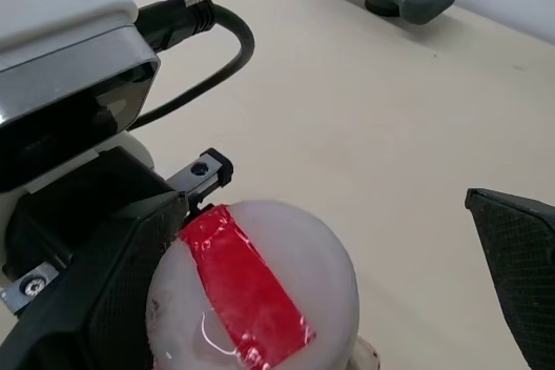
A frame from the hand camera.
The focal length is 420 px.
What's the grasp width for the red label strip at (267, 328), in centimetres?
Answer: Approx. 1.3 centimetres.
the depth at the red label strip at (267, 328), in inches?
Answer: Approx. 3.1 inches.
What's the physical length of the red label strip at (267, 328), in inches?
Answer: Approx. 1.3 inches.
